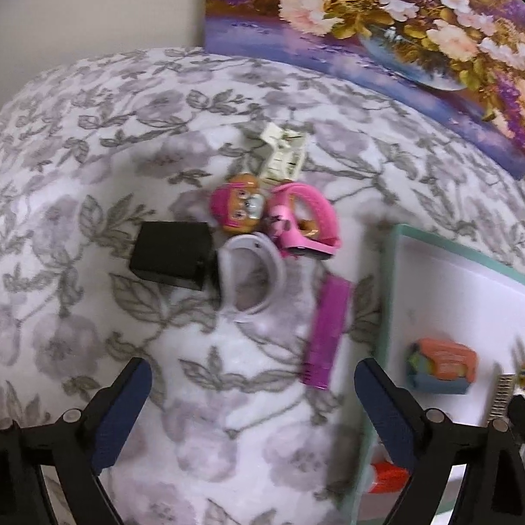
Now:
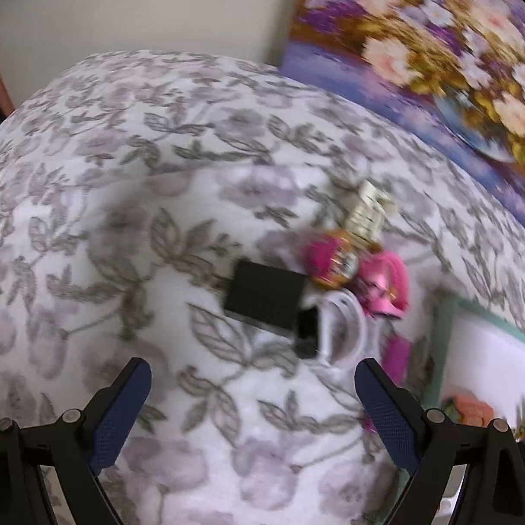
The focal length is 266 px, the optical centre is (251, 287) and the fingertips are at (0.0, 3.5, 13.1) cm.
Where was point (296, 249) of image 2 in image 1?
[207, 204]
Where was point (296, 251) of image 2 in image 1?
[207, 206]
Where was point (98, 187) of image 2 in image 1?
[38, 189]
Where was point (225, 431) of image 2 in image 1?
[152, 394]
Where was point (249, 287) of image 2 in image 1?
[148, 245]
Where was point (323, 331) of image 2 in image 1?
[225, 273]
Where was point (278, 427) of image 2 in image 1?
[203, 386]
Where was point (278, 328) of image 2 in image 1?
[186, 280]
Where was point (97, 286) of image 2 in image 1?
[40, 275]
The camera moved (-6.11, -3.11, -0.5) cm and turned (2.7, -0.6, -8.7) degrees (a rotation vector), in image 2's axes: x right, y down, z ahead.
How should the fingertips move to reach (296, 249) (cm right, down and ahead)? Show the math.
Same point in image 1: (207, 204)
Lens distortion: small
With the camera's turn undone = (207, 204) rotated by (-2.7, 0.6, 8.7) degrees = (222, 212)
Shift in x = 222 − 296 = -74 px
Pixels from centre = 222 − 251 = -29 px
Depth = (focal length × move right − pixels from centre × move ahead) ÷ shift = (266 × (-6.11) − (-29) × (-0.5)) ÷ (-74) = (-1625.26 − 14.5) ÷ (-74) = -1639.76 ÷ (-74) = 22.2 cm
Right of the camera = (x − centre x) × depth ÷ focal length = (296 − 251) × 22.2 ÷ 266 = 3.8 cm
Down from the camera = (y − centre y) × depth ÷ focal length = (249 − 287) × 22.2 ÷ 266 = -3.2 cm
Offset = (right, down, depth) − fingertips = (3.8, -3.2, 22.2) − (0.0, 3.5, 13.1) = (3.8, -6.7, 9.1) cm
Between the fingers? no
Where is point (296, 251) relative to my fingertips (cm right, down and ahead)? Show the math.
Same point in image 1: (207, 206)
Lens distortion: small
With the camera's turn undone = (207, 206) rotated by (-2.7, 0.6, 8.7) degrees = (222, 214)
Shift in x = 222 − 296 = -74 px
Pixels from centre = 222 − 251 = -29 px
Depth = (focal length × move right − pixels from centre × move ahead) ÷ shift = (266 × (-6.11) − (-29) × (-0.5)) ÷ (-74) = (-1625.26 − 14.5) ÷ (-74) = -1639.76 ÷ (-74) = 22.2 cm
Right of the camera = (x − centre x) × depth ÷ focal length = (296 − 251) × 22.2 ÷ 266 = 3.8 cm
Down from the camera = (y − centre y) × depth ÷ focal length = (251 − 287) × 22.2 ÷ 266 = -3.0 cm
Offset = (right, down, depth) − fingertips = (3.8, -3.0, 22.2) − (0.0, 3.5, 13.1) = (3.8, -6.5, 9.1) cm
Between the fingers? no
